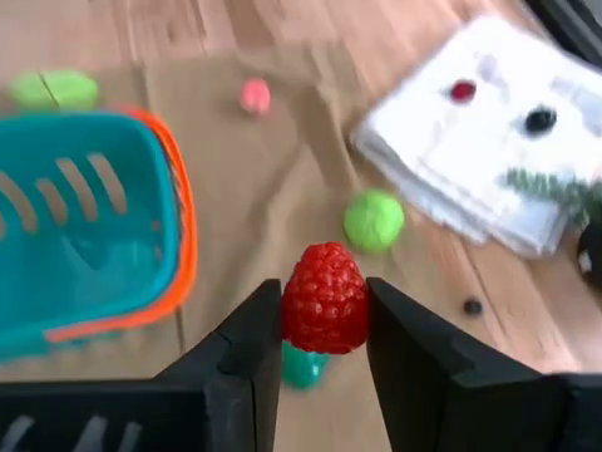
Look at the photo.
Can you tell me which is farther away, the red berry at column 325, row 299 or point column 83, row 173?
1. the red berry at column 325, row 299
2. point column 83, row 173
2

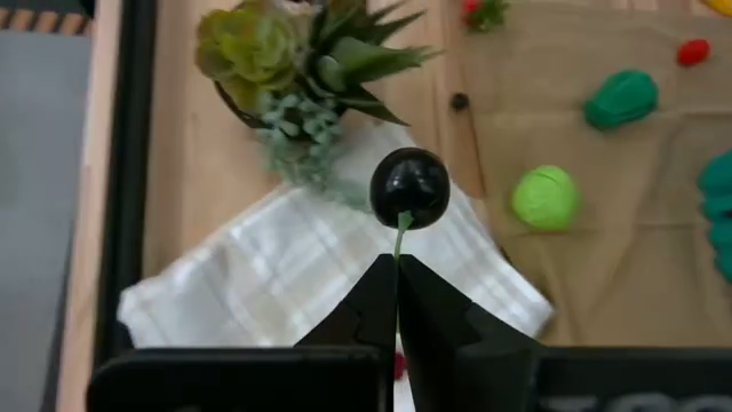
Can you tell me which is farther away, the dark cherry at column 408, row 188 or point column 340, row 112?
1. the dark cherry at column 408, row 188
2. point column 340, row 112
2

